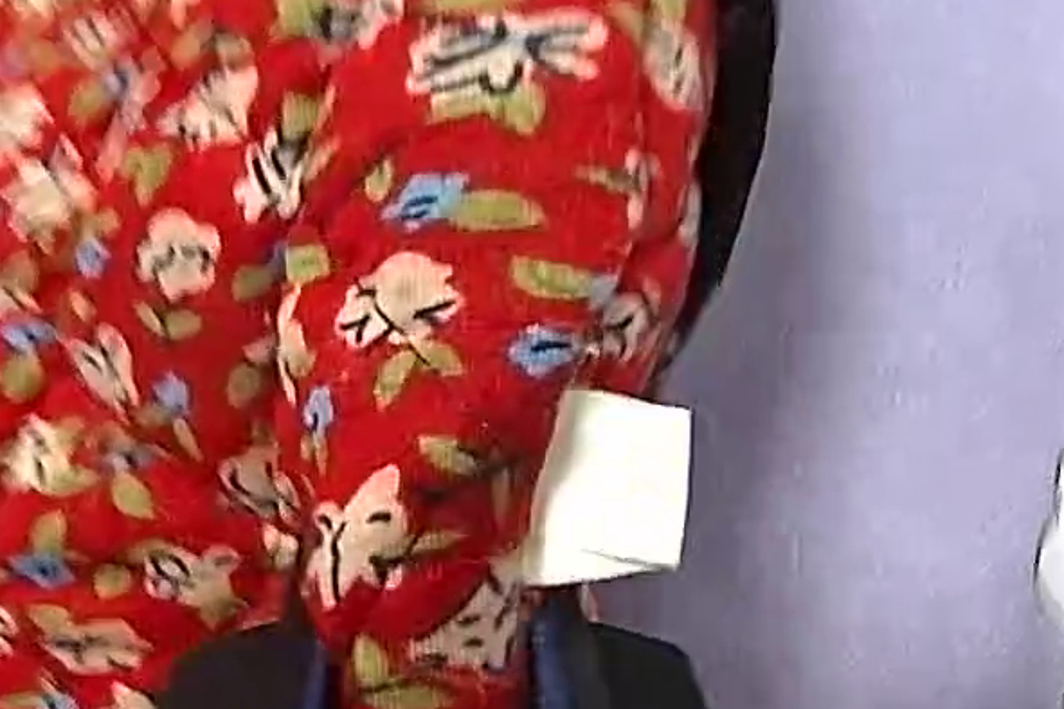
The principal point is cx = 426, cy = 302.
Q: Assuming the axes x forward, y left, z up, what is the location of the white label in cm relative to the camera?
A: [10.4, -1.9, -2.0]
